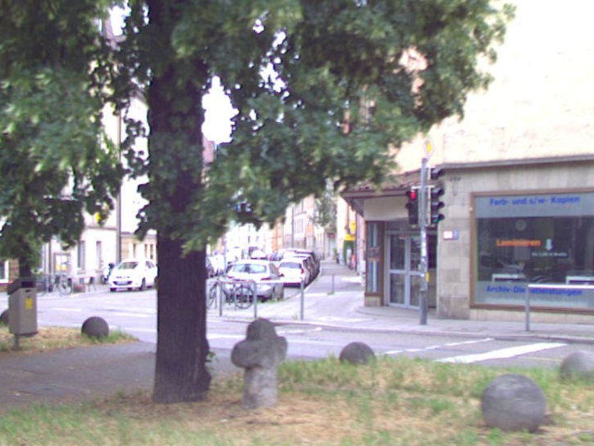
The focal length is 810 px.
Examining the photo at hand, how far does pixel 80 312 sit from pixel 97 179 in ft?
66.9

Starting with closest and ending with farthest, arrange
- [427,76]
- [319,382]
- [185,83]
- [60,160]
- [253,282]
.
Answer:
[60,160] → [185,83] → [427,76] → [319,382] → [253,282]

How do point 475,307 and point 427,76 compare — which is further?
point 475,307

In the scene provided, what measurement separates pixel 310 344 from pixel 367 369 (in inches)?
205

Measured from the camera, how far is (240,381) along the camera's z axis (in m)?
9.38

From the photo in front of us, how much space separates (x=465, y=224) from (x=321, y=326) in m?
4.11

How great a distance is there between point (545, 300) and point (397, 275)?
17.9ft

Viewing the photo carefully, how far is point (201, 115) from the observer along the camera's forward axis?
757 cm

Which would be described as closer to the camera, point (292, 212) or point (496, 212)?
point (292, 212)

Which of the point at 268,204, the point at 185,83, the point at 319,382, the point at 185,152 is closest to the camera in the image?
the point at 268,204

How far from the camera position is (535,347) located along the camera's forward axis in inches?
587

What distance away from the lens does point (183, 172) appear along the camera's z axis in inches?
258

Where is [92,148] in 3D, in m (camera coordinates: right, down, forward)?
(-1.27, -0.45, 4.95)

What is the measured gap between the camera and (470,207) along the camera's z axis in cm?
1939

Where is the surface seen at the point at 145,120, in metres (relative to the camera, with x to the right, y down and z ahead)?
(-1.20, -0.79, 6.33)

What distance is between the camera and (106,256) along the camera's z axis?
47.2 meters

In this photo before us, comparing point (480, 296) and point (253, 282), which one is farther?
point (253, 282)

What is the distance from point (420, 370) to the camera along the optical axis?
968 cm

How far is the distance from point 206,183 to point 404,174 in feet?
5.03

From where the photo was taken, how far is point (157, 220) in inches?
306

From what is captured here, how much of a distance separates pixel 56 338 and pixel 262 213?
8.67 metres

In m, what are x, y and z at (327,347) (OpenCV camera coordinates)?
(0.53, 2.17, 14.61)

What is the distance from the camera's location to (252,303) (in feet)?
91.2
